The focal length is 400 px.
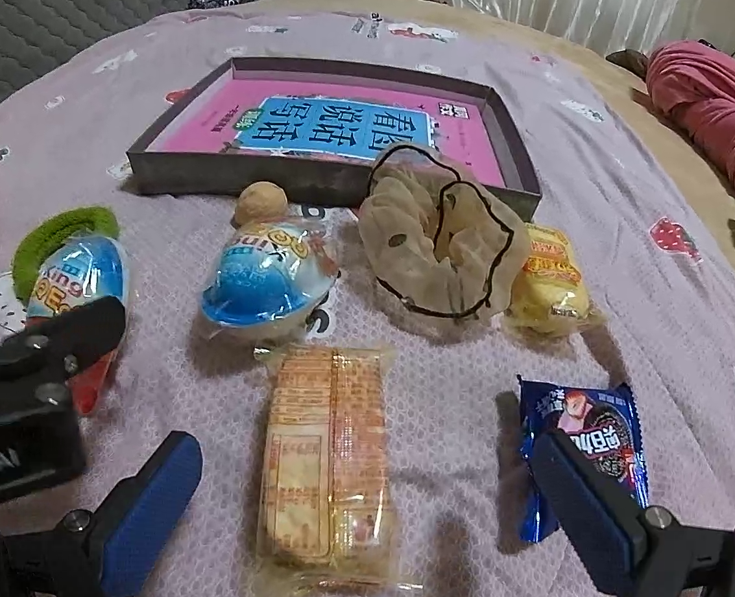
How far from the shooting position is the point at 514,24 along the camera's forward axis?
115.5 cm

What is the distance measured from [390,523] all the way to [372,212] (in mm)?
145

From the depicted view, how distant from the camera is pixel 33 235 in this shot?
189 mm

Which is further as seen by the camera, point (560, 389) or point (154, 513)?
point (560, 389)

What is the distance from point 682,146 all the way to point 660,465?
2.401 ft

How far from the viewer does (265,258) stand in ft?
0.504

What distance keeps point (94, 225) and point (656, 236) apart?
0.446 metres

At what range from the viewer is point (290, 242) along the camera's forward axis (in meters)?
0.162

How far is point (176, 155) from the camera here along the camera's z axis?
245mm

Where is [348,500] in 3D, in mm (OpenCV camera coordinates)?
(-6, 59, 107)

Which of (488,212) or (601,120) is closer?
(488,212)

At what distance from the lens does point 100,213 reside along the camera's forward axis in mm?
207

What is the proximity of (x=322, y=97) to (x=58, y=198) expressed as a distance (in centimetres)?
27.7

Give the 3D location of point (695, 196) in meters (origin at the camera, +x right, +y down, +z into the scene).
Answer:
(0.459, -0.152, 0.406)

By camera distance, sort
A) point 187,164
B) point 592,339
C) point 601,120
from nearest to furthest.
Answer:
1. point 592,339
2. point 187,164
3. point 601,120

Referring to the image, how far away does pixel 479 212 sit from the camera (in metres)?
0.200

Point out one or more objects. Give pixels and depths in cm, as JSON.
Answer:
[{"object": "yellow snack", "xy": [549, 284], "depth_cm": 19.1}, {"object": "dark shallow box", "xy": [244, 174], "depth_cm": 25.5}, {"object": "smaller blue egg", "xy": [270, 278], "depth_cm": 15.2}, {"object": "large wrapped toy egg", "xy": [76, 281], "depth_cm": 13.3}, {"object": "cracker packet", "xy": [329, 456], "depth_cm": 11.7}, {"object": "beige scrunchie", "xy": [439, 249], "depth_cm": 20.9}]

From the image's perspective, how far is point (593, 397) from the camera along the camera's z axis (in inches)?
6.01
